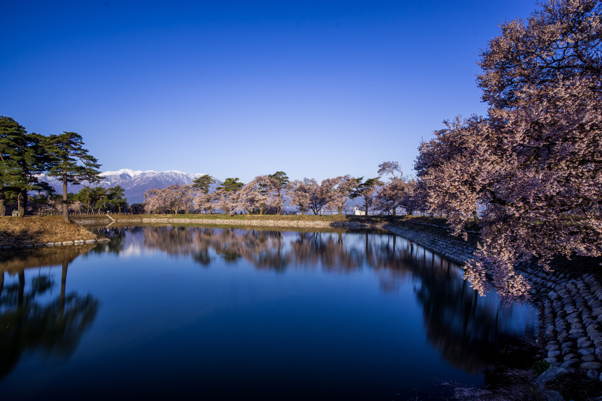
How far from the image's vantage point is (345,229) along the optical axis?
52000 mm

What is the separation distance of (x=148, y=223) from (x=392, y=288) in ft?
200

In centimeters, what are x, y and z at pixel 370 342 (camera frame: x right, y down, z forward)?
(225, 459, 918)

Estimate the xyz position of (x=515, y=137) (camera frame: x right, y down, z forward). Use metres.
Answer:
(6.10, -1.78, 8.06)

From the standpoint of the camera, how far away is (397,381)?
698cm

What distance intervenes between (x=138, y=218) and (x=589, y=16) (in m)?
77.0

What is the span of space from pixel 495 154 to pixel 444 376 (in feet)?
21.5

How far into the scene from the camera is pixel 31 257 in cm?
2183

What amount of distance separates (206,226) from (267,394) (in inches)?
2095

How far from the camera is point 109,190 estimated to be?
71.8 meters

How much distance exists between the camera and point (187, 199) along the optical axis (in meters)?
77.9

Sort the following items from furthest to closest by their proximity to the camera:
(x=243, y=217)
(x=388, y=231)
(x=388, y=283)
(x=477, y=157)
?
1. (x=243, y=217)
2. (x=388, y=231)
3. (x=388, y=283)
4. (x=477, y=157)

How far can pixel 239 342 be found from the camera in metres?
9.09

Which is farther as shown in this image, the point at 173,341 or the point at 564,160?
the point at 173,341

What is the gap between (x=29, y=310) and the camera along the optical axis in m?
11.5

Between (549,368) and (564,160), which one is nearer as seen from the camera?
(549,368)

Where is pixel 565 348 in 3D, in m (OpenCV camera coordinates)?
(6.58, 3.68, 7.07)

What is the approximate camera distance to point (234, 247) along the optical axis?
29797mm

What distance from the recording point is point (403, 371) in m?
7.46

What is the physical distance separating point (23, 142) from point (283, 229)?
3500 centimetres

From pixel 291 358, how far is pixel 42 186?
1383 inches

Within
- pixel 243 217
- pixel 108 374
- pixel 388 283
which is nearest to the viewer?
pixel 108 374

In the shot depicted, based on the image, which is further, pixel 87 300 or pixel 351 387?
pixel 87 300
